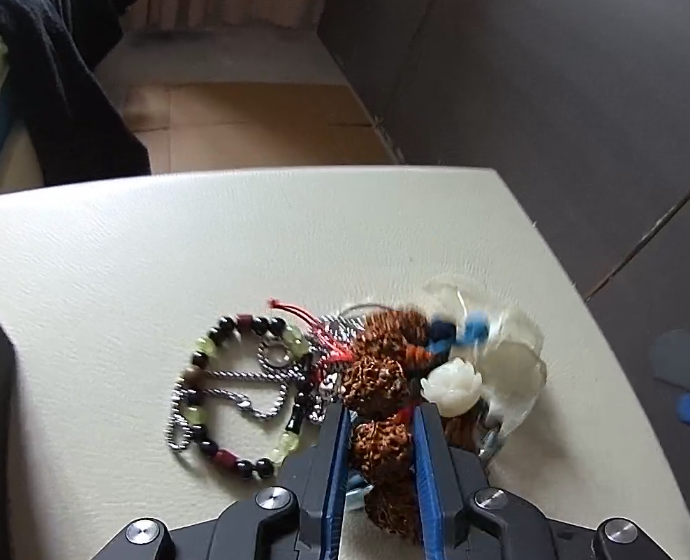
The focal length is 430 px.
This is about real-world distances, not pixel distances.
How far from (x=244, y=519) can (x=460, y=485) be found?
0.047m

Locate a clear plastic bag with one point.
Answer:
(508, 357)

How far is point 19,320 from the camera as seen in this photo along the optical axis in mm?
152

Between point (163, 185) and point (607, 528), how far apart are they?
24.2 cm

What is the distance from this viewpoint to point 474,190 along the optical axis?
0.288 m

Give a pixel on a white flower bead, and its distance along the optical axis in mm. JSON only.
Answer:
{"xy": [450, 387], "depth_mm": 123}

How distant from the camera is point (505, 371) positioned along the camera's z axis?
14.6 cm

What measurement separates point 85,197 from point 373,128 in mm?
1024

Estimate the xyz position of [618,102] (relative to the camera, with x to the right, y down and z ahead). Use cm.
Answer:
(39.0, -26.7, 49.5)

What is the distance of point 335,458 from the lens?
9.4 cm

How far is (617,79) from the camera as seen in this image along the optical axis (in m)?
0.488

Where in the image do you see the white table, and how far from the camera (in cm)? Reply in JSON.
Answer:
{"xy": [110, 267], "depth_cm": 18.3}

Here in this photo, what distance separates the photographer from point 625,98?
0.482m

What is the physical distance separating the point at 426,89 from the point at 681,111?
0.614 metres

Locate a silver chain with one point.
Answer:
(243, 385)

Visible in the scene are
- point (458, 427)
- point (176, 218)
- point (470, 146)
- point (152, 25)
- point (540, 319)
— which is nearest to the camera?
point (458, 427)

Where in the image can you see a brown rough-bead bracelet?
(384, 378)

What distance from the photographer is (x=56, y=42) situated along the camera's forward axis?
45.4cm

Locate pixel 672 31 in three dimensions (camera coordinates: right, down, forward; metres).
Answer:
(0.432, -0.351, 0.383)

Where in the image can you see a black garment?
(47, 29)

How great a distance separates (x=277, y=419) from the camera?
0.536 ft

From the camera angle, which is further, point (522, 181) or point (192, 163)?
point (192, 163)

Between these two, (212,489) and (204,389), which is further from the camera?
(204,389)
